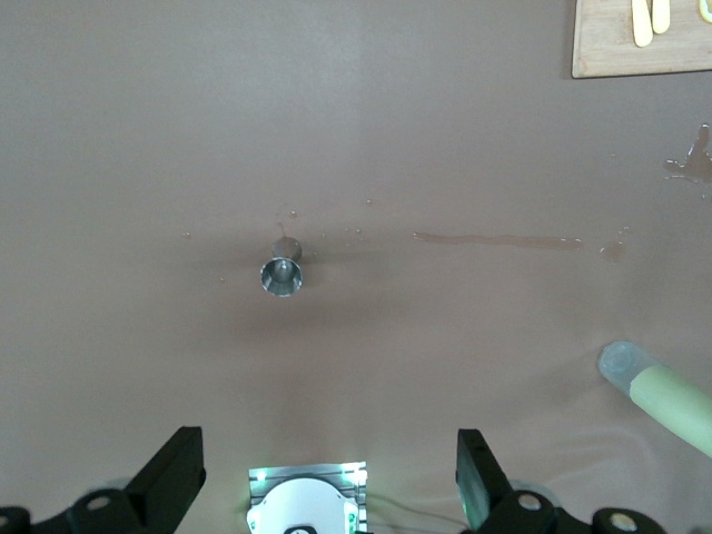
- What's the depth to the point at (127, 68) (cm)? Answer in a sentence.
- The estimated depth of the point at (127, 68) from the camera is 52.1cm.
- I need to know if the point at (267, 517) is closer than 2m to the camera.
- Yes
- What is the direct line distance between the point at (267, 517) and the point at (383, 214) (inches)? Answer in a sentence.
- The Euclidean distance from the point at (267, 517) to the point at (383, 214) measures 20.5in.
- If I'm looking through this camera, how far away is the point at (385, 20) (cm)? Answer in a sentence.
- From where the picture was taken, the point at (385, 20) is about 53.3cm away.
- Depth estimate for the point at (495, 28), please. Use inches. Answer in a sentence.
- The point at (495, 28) has a depth from the camera of 21.5in.
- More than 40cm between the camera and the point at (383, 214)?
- Yes
